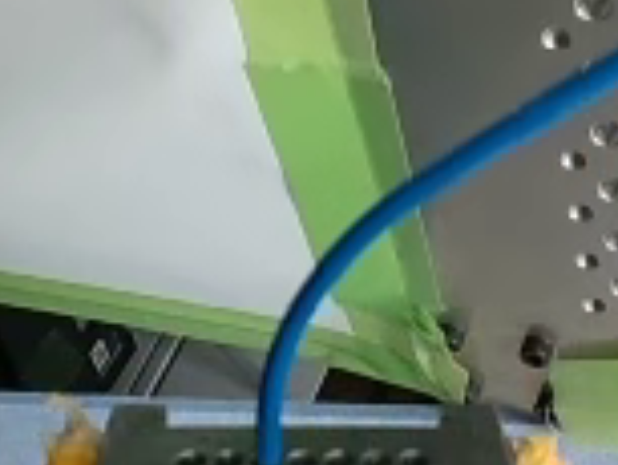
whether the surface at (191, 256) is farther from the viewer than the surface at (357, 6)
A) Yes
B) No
A)
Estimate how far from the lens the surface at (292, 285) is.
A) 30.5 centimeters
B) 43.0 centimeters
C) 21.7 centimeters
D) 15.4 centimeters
B)
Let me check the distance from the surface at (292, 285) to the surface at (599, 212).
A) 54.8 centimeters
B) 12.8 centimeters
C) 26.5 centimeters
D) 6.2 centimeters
B)
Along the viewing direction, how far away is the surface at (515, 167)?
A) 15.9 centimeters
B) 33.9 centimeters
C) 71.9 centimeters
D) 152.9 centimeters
B)
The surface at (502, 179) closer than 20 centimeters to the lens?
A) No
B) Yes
A)
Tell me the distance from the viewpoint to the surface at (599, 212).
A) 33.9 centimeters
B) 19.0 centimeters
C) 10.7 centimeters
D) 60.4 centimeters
A)
